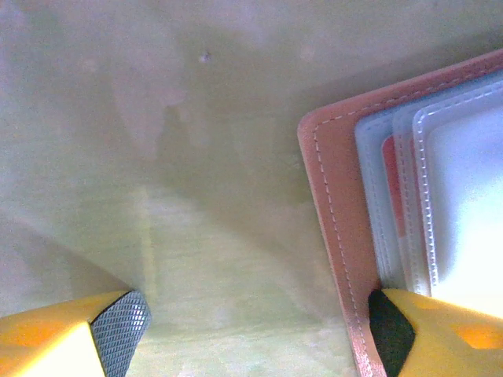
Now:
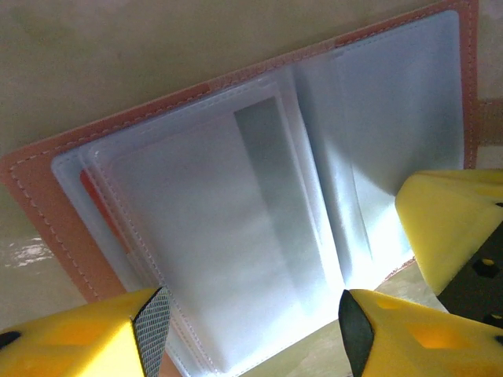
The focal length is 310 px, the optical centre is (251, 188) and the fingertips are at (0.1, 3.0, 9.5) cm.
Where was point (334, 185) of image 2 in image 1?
out of view
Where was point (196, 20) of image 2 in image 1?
out of view
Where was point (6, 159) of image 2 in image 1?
[315, 117]
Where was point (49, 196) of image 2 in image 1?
[340, 163]
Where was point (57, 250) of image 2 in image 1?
[327, 221]
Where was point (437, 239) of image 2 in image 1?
out of view
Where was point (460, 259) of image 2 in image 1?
out of view
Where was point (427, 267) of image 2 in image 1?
out of view
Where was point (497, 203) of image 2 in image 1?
out of view
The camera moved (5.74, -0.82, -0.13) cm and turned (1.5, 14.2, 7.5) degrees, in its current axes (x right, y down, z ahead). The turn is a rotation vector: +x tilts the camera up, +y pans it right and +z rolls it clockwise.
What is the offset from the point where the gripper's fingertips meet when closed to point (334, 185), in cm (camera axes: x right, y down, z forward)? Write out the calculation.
Same point in image 1: out of view, so can't triangulate
Depth ≈ 10.9 cm
Right of the camera = (x − centre x) × depth / focal length = (334 − 251) × 10.9 / 310 = 2.9 cm
Down from the camera = (y − centre y) × depth / focal length = (185 − 188) × 10.9 / 310 = -0.1 cm
From the fingertips = (right, down, depth) − fingertips = (2.9, -0.1, 10.9) − (0.1, 3.0, 9.5) = (2.8, -3.1, 1.4) cm
Between the fingers? no
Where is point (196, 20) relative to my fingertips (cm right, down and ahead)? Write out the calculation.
Same point in image 1: out of view, so can't triangulate
Depth ≈ 8.6 cm
Right of the camera = (x − centre x) × depth / focal length = (196 − 251) × 8.6 / 310 = -1.5 cm
Down from the camera = (y − centre y) × depth / focal length = (20 − 188) × 8.6 / 310 = -4.7 cm
From the fingertips = (right, down, depth) − fingertips = (-1.5, -4.7, 8.6) − (0.1, 3.0, 9.5) = (-1.6, -7.7, -0.9) cm
Between the fingers? no
